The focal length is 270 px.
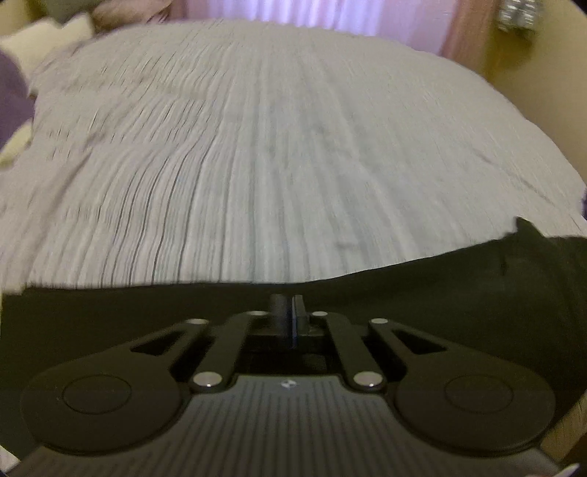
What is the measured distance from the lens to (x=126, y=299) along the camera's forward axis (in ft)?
0.56

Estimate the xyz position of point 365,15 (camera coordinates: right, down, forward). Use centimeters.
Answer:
(51.5, -141.4, 130.2)

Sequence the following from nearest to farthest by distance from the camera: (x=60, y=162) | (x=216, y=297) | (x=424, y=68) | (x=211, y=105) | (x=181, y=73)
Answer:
(x=216, y=297)
(x=60, y=162)
(x=211, y=105)
(x=181, y=73)
(x=424, y=68)

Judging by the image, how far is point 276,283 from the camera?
19.2 centimetres

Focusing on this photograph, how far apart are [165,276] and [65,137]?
0.33m

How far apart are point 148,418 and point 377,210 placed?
0.27 meters

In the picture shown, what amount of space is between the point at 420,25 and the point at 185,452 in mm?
2163

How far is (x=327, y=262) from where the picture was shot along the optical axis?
222mm

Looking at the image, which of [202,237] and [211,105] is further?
[211,105]

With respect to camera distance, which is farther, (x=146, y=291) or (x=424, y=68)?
(x=424, y=68)

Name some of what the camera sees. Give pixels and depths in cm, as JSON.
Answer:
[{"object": "bed", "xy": [279, 147], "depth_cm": 33.1}, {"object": "black garment", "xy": [422, 294], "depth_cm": 18.9}]

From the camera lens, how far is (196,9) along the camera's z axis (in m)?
1.19

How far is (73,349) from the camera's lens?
0.14 metres

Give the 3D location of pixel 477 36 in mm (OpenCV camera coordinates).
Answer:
(1434, -1485, 1263)

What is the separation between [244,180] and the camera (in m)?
0.27

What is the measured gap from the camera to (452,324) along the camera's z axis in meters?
0.17

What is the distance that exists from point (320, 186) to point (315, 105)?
0.21 m

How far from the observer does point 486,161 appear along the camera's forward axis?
0.41m
